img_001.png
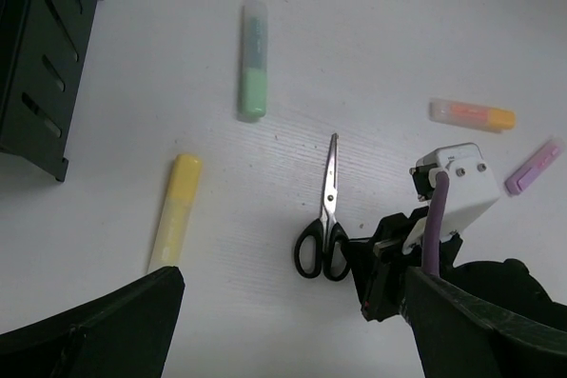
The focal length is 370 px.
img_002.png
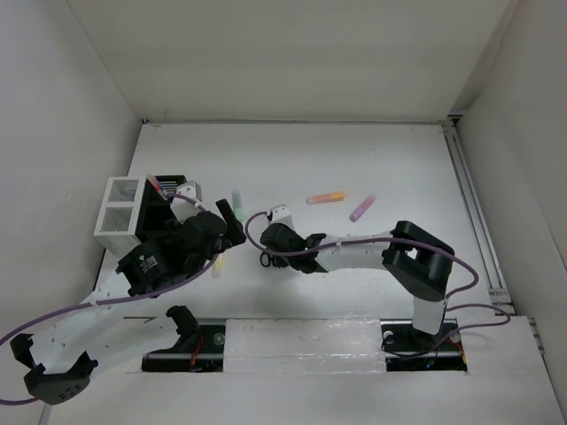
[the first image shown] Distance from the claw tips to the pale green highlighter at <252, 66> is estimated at 27.9 centimetres.
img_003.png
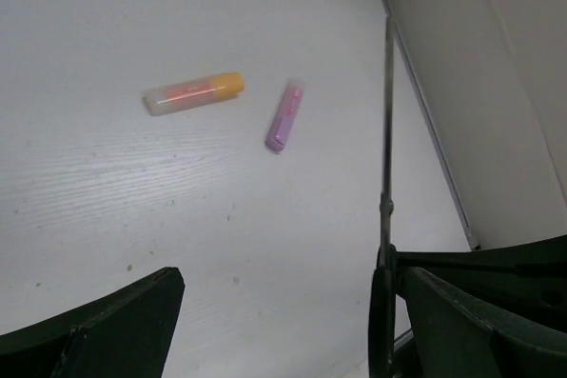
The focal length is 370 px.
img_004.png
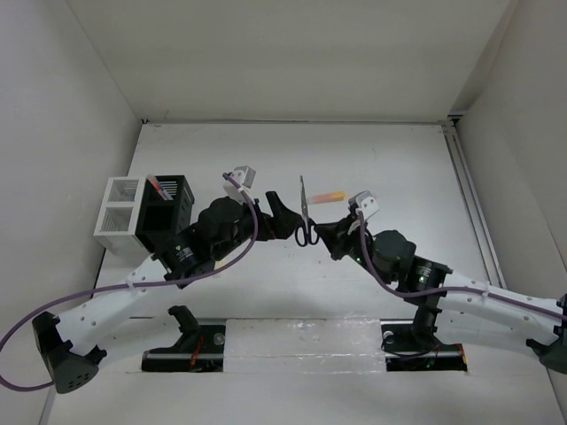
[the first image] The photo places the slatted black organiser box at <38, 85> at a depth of 22.9 centimetres.
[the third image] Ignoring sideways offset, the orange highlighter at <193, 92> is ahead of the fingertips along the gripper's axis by 29.4 centimetres.
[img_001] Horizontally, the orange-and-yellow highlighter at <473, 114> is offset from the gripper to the right.
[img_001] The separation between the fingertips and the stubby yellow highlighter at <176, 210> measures 21.6 centimetres.
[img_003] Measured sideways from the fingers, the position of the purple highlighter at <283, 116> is 2.3 centimetres left.
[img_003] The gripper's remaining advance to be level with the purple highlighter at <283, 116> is 33.4 centimetres.
